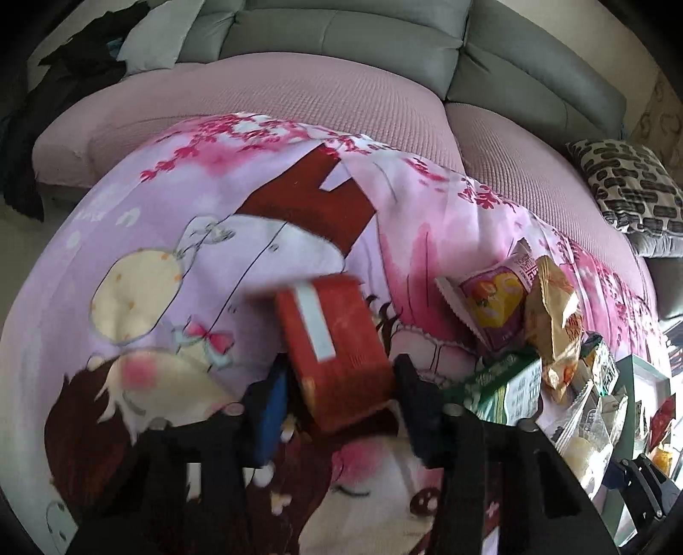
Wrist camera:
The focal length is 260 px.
The physical length of the red snack box at x=342, y=366 comes to roughly 6.7 centimeters.
The camera's distance to the green biscuit packet at x=503, y=392 comes out to 9.4 centimeters.
